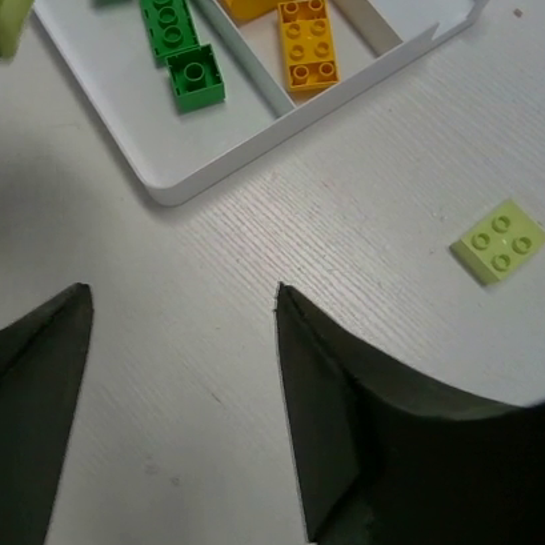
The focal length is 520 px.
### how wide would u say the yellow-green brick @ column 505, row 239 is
4.4 centimeters

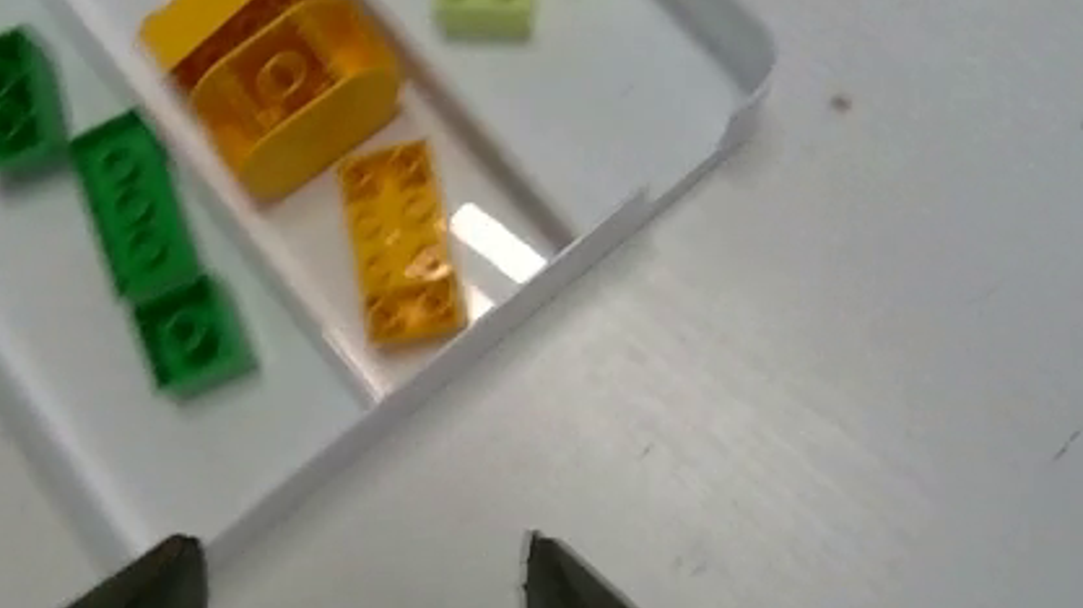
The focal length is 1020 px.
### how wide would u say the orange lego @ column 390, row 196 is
3.1 centimeters

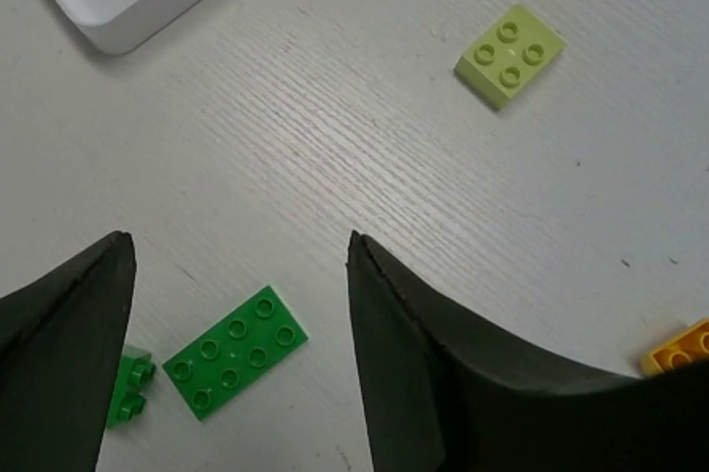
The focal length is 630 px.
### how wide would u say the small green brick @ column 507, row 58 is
3.1 centimeters

